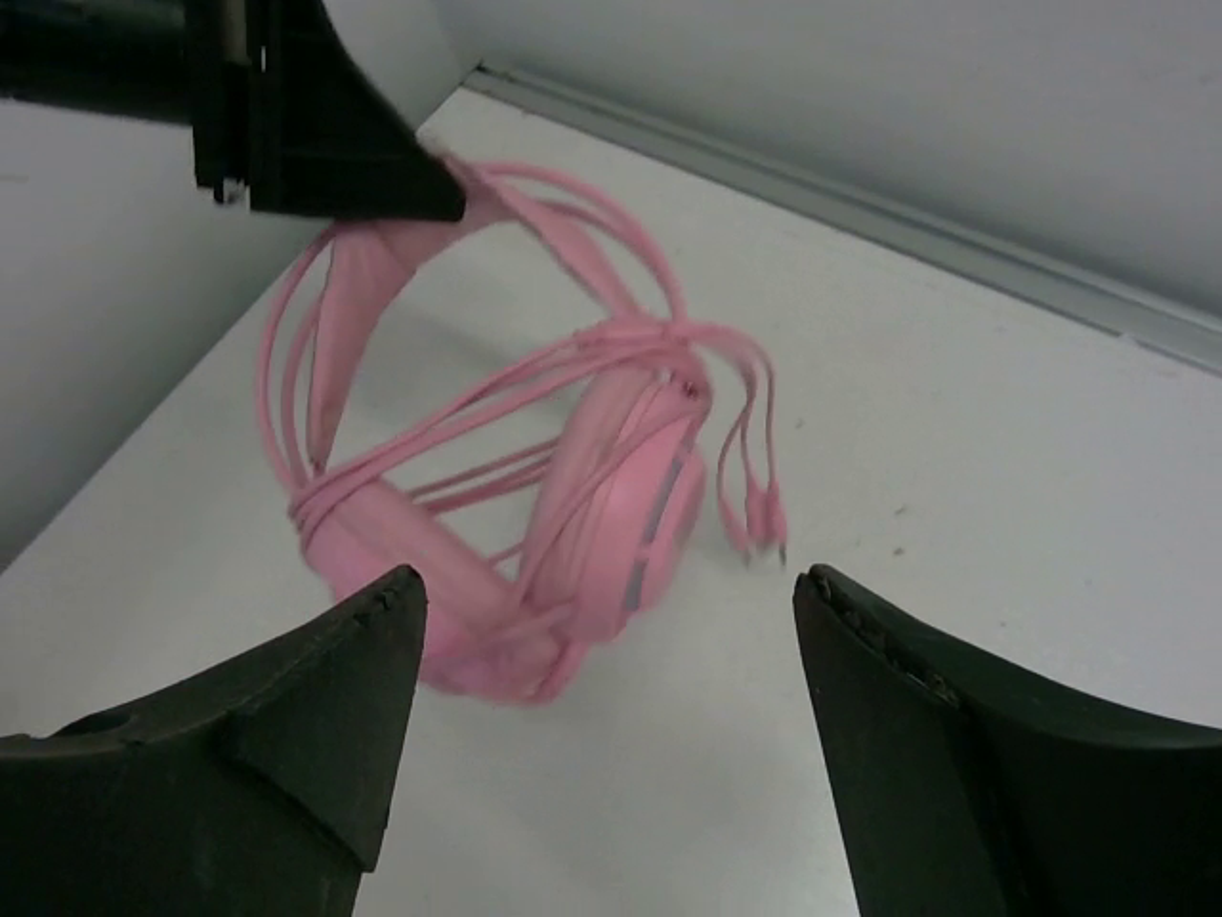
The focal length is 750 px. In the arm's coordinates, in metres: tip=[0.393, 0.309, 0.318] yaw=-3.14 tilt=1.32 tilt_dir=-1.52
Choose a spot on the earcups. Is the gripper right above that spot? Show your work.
Earcups: at (621, 501)
Where the gripper would land: (723, 756)
Offset right in the image ~ -0.010 m
Offset up in the image ~ 0.047 m
Image right, in the arm's axes = (cos(yaw), sin(yaw)) = (cos(-3.14), sin(-3.14)) = (-1.000, -0.002)
Image up, in the arm's axes = (-sin(yaw), cos(yaw)) = (0.002, -1.000)
Move = offset right * image right + offset up * image up = -0.010 * (-1.000, -0.002) + 0.047 * (0.002, -1.000) = (0.010, -0.047) m
Goal = tip + move = (0.393, 0.309) + (0.010, -0.047) = (0.403, 0.262) m
Distance to move = sqrt(0.010**2 + (-0.047)**2) = 0.048 m
Lined up (within 0.02 m)? 0.048 >= 0.02, so no
